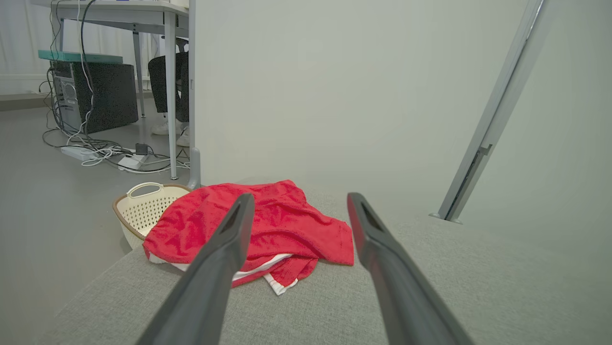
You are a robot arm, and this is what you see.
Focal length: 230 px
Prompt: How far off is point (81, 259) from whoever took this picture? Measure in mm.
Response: About 694 mm from the camera.

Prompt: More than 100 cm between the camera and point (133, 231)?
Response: No

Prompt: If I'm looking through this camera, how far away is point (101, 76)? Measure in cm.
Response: It's about 132.2 cm away.

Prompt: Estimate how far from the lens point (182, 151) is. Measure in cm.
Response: Its depth is about 149.5 cm.

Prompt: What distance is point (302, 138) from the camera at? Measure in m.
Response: Its depth is about 0.836 m.

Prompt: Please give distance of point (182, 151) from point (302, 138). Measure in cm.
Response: About 102.0 cm apart.

